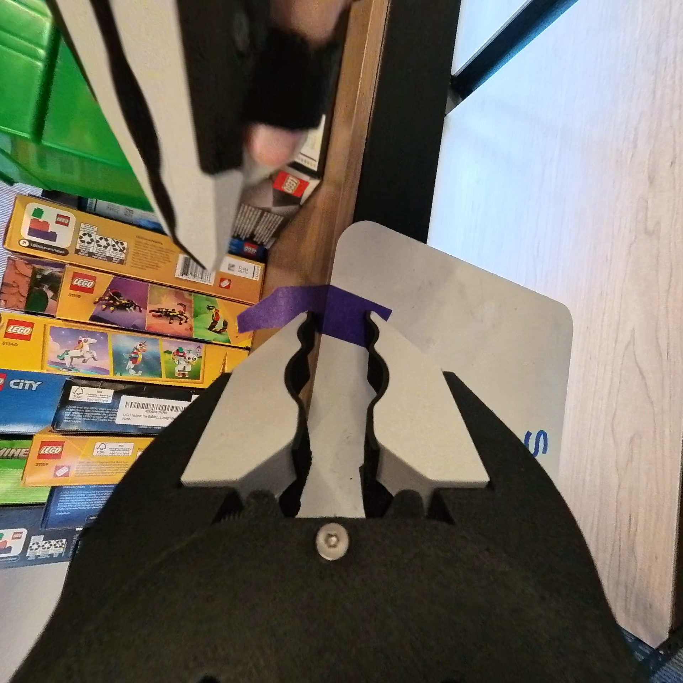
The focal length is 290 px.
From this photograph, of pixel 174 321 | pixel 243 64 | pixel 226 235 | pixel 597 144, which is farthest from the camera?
pixel 597 144

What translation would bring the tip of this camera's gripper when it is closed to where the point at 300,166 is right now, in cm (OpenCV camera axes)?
(-2.4, -9.3, 2.3)

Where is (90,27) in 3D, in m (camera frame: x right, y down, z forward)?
(-0.069, -0.087, 0.079)

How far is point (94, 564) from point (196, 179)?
9.9 cm

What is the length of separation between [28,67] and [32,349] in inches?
7.50

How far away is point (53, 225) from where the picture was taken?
22.9cm

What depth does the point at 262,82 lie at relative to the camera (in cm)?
8.2

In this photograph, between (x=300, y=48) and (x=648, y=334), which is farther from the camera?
(x=648, y=334)

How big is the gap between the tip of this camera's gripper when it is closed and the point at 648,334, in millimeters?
573

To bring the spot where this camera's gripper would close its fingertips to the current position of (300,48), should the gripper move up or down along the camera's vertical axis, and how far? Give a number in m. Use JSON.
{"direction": "up", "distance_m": 0.066}

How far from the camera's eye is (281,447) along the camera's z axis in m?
0.07

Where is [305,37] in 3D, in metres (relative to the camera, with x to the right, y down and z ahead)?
(-0.010, -0.083, 0.078)

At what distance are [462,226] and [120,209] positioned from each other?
819mm

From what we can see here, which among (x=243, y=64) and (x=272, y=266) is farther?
(x=272, y=266)

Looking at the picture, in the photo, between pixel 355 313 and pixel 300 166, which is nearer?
pixel 355 313

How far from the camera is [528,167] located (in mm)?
681

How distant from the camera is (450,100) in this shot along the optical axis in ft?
3.37

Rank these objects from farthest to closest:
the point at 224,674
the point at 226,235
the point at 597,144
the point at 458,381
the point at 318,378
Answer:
the point at 597,144, the point at 318,378, the point at 226,235, the point at 458,381, the point at 224,674

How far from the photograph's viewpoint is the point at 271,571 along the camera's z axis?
0.153 ft

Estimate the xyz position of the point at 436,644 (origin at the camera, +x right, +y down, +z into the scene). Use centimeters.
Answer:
(1.3, 4.2, 4.0)

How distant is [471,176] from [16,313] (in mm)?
990

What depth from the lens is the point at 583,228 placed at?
558 millimetres

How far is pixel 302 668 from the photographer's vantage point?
0.124 feet

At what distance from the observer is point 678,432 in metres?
0.41

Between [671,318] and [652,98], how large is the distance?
15.68 inches

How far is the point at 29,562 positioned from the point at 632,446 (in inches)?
32.99

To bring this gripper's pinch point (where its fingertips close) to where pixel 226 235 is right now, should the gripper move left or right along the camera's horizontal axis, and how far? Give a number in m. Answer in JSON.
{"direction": "left", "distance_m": 0.047}
